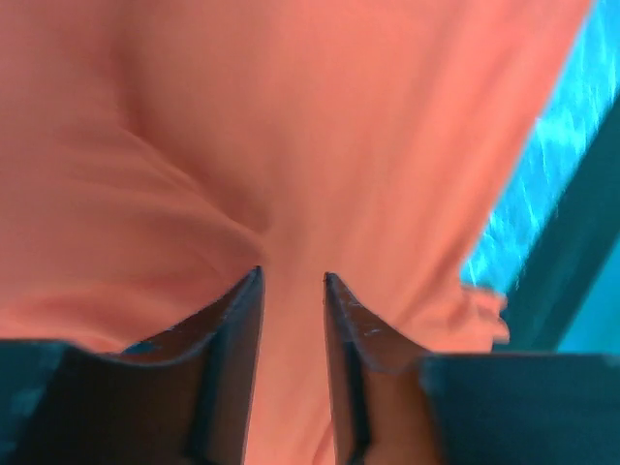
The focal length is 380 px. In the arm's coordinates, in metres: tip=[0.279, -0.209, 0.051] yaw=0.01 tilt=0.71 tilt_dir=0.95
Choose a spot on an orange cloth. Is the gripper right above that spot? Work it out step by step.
Orange cloth: pixel (190, 142)
Going straight down, the gripper lands at: (257, 245)
Error right in the picture ≈ -0.029 m
Error up in the picture ≈ 0.049 m
Picture right, in the arm's axes = (cos(yaw), sin(yaw)) = (cos(0.01), sin(0.01)) = (1.000, 0.010)
Picture up, in the arm's axes = (-sin(yaw), cos(yaw)) = (-0.010, 1.000)
Move = error right × picture right + error up × picture up = -0.029 × (1.000, 0.010) + 0.049 × (-0.010, 1.000) = (-0.029, 0.049) m
New position = tip + move = (0.279, -0.209) + (-0.029, 0.049) = (0.250, -0.160) m
Distance to move = √((-0.029)² + 0.049²) = 0.057 m
Lined up (within 0.02 m)? 0.057 ≥ 0.02, so no
